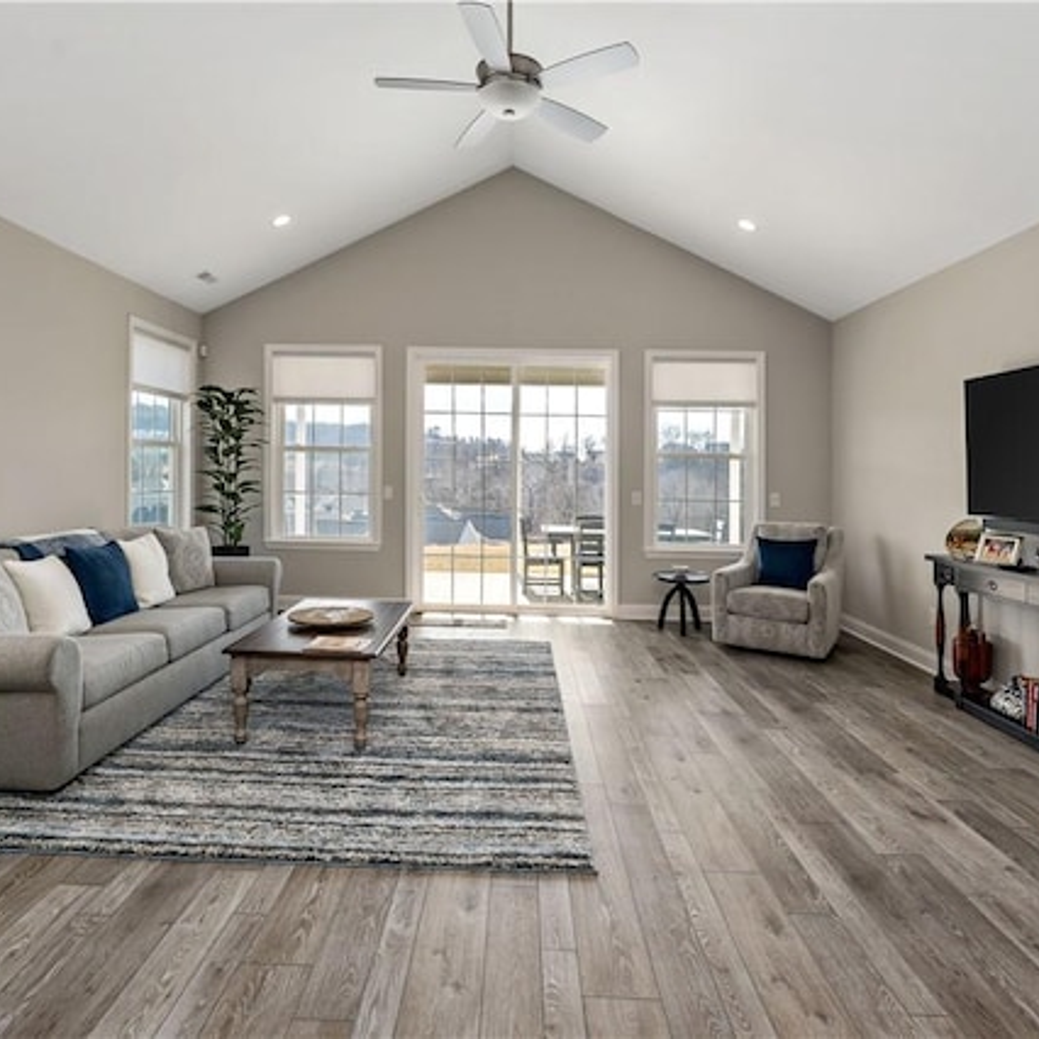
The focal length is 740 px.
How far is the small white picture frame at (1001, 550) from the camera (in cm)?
414.8
